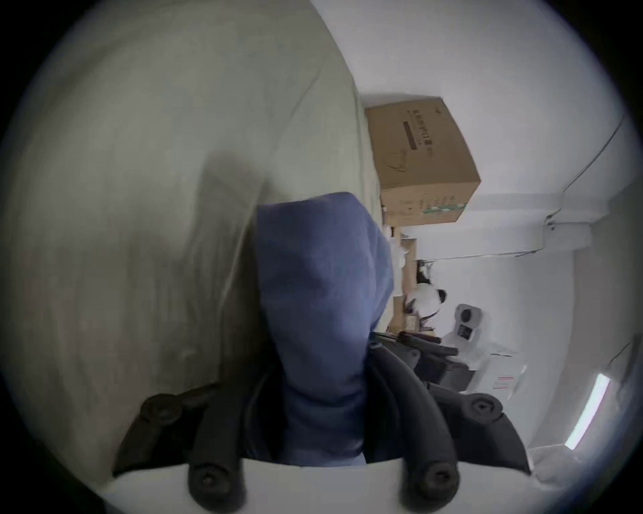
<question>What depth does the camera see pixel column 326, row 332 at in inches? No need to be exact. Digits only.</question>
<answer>3</answer>
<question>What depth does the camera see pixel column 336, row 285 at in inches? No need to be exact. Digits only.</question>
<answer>3</answer>
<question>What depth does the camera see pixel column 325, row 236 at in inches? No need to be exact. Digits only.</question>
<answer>3</answer>
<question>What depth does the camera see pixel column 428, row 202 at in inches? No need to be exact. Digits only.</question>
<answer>34</answer>
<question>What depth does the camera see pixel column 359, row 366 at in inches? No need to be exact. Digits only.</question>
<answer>3</answer>
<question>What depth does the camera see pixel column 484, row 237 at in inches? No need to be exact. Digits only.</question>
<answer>93</answer>
